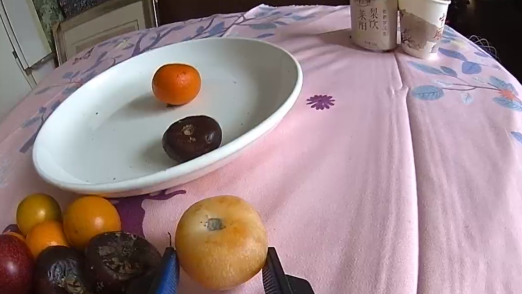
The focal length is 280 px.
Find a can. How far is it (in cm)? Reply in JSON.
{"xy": [374, 7], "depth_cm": 24.6}
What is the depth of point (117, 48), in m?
0.50
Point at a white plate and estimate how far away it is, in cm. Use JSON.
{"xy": [100, 144], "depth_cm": 24.5}
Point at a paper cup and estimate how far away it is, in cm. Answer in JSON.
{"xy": [422, 11], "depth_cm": 20.9}
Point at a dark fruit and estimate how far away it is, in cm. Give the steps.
Location: (193, 136)
Endpoints: (164, 148), (219, 125)
Size in the image = sqrt((219 - 164)^2 + (148 - 125)^2) = 60 px
Actual size: about 4.0 cm
Distance from the camera = focal length * actual size / size in the image = 280 * 4.0 / 60 = 18.7 cm
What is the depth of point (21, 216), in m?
0.17
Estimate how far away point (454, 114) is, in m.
0.17
